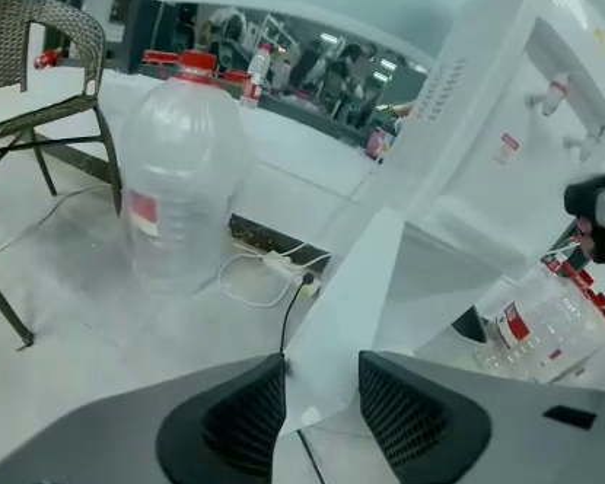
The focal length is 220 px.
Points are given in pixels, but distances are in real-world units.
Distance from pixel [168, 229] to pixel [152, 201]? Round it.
0.07 meters

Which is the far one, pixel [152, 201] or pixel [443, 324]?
pixel [443, 324]

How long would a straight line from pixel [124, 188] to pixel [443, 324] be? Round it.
0.79 meters

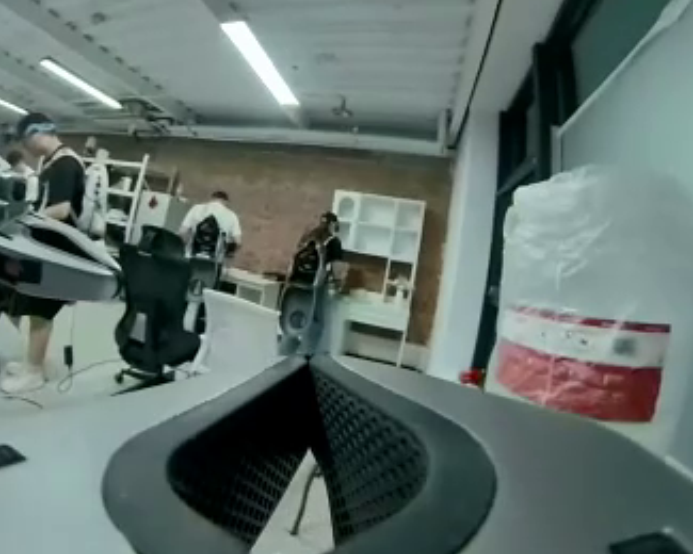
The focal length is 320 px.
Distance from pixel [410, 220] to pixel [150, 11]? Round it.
3.27 meters

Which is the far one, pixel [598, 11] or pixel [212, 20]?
pixel [212, 20]

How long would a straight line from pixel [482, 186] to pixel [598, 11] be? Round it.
1.55 meters

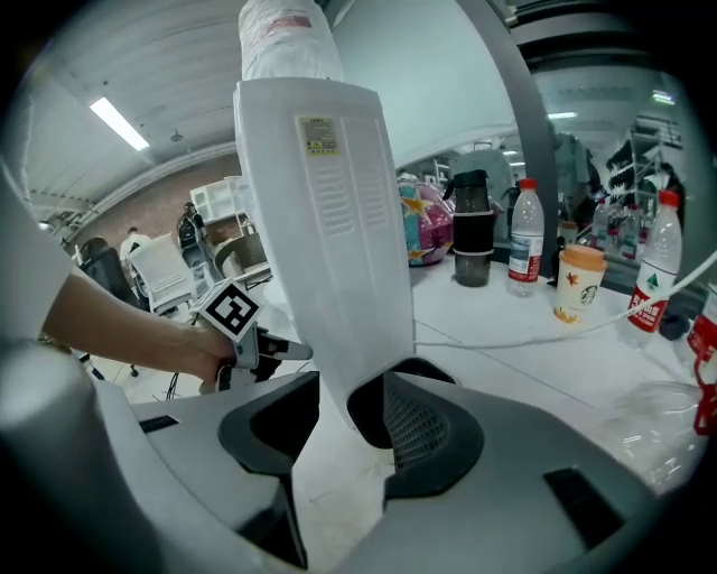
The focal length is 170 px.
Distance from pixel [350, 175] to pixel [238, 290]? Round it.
0.26 meters

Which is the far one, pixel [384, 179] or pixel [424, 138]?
pixel [424, 138]

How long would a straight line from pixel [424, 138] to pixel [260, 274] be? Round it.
1.15 meters

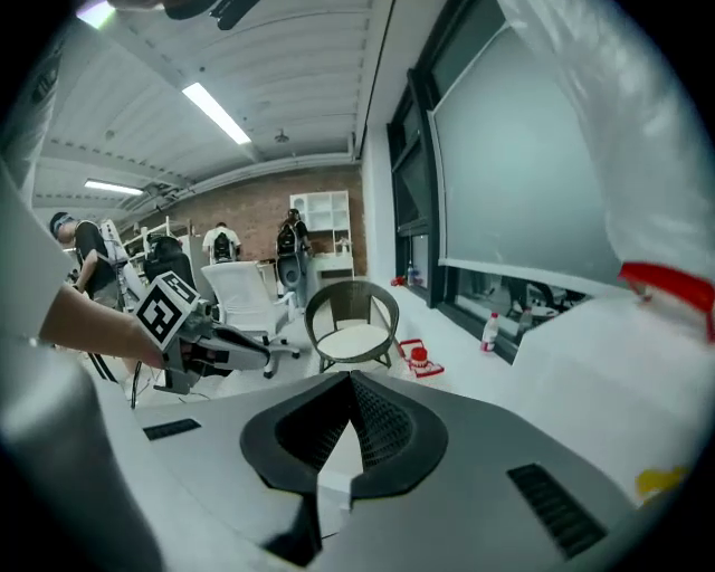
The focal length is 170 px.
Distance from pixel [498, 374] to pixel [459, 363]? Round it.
0.18 meters

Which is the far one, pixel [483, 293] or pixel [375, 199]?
pixel [375, 199]

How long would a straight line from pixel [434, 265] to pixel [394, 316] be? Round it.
0.61 meters

